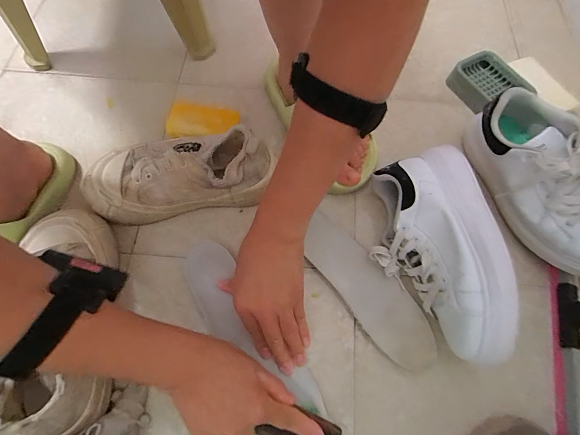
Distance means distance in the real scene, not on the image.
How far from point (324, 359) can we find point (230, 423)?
138 mm

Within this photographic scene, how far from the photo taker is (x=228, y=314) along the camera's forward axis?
396 millimetres

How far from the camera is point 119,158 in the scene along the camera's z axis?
423mm

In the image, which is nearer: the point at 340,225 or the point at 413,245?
the point at 413,245

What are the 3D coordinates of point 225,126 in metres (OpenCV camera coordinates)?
(-0.098, -0.139, 0.492)

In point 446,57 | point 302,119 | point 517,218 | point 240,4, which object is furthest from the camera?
point 240,4

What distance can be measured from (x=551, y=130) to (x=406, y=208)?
21.6 cm

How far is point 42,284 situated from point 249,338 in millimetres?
224

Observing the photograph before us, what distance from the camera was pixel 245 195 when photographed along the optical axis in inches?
16.87

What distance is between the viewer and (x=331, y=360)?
0.391 m

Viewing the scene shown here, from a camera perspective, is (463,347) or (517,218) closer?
(463,347)

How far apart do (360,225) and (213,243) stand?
200 mm

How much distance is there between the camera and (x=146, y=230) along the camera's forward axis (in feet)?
1.448

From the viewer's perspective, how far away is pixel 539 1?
662 mm

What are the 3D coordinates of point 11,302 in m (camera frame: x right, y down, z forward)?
(-0.177, 0.054, 0.207)

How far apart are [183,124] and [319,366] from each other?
39.2cm

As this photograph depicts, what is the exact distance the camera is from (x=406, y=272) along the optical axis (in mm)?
420

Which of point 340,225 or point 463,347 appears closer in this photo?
point 463,347

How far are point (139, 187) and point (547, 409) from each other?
21.52 inches

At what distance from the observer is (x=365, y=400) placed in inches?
14.72

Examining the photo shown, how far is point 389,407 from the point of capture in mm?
371

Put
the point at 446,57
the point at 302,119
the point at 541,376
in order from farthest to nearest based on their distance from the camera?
the point at 446,57, the point at 541,376, the point at 302,119

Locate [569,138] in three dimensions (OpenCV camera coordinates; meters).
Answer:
(0.338, -0.096, 0.392)
